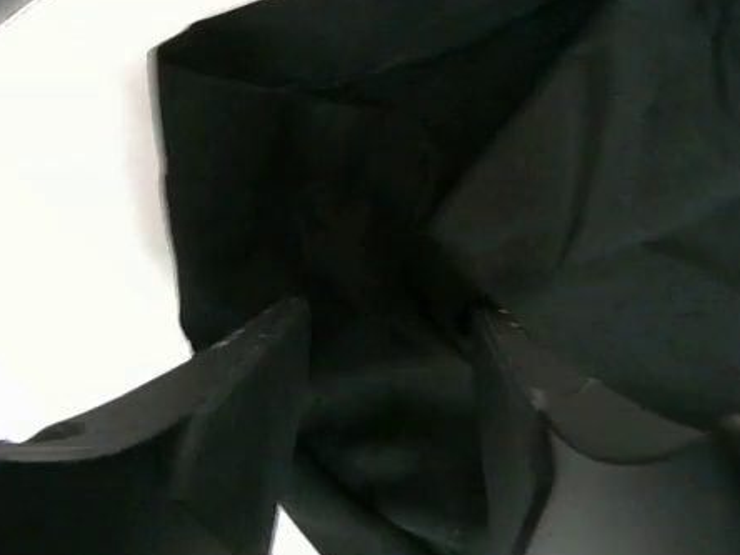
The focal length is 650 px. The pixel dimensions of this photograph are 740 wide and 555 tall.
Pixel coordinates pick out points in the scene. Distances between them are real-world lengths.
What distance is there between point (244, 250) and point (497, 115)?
0.232ft

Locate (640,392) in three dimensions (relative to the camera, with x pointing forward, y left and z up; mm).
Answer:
(193, -82, -35)

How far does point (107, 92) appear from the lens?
0.148m

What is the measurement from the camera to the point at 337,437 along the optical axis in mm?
180

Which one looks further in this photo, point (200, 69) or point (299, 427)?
point (299, 427)

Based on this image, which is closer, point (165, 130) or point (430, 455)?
point (165, 130)

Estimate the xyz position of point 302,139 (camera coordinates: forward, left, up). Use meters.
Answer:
(0.156, 0.016, 0.033)

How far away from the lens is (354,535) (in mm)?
188

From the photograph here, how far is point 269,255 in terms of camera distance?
0.530ft

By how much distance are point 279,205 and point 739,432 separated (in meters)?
0.131

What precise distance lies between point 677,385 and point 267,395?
0.137 m

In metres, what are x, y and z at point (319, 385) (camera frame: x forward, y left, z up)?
(0.173, 0.013, -0.028)

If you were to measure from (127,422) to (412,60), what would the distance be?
4.34 inches

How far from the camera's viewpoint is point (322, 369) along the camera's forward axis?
0.562ft

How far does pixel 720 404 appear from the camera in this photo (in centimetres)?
20.1

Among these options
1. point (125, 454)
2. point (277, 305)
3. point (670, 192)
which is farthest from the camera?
point (670, 192)

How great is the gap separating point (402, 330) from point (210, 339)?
48mm

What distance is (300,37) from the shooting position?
14.9 centimetres

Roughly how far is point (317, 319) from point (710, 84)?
0.122 m

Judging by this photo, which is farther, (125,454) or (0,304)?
(0,304)

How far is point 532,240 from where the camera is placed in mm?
167

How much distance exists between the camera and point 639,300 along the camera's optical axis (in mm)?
182

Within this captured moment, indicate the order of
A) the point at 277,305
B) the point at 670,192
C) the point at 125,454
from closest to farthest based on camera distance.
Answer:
1. the point at 125,454
2. the point at 277,305
3. the point at 670,192
